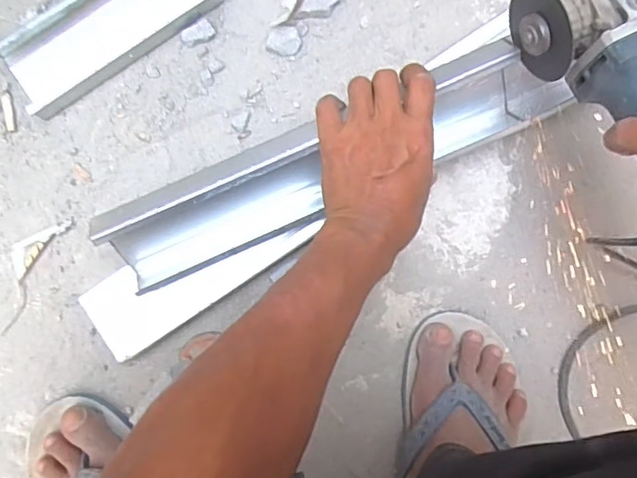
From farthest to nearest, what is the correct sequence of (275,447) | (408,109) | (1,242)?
(1,242)
(408,109)
(275,447)

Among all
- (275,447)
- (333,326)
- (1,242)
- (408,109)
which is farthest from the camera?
(1,242)

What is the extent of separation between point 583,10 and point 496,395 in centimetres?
33.3

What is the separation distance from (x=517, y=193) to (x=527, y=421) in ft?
0.734

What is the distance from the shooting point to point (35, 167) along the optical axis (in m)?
0.500

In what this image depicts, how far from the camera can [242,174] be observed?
1.379 feet

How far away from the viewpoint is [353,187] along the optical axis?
40.1cm

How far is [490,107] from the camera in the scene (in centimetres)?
48.6

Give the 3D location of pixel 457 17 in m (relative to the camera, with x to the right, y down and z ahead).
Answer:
(0.139, -0.223, 0.533)

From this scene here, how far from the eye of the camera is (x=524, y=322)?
0.537 meters

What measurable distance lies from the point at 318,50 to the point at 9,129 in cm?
31.9

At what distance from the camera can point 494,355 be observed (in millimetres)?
512

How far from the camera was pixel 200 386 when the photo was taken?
247 mm

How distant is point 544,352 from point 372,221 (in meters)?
0.262

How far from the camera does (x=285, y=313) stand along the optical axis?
30.9 centimetres

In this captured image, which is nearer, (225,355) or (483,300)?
(225,355)

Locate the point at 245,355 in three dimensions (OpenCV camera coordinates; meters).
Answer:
(-0.038, 0.060, 0.272)

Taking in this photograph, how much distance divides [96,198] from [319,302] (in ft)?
0.974

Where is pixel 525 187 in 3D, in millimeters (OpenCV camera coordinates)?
(201, -51, 532)

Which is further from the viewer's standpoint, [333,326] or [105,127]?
[105,127]

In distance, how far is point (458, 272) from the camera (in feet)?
1.752

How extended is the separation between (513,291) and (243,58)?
13.88 inches

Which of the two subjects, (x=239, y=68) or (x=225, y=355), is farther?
(x=239, y=68)
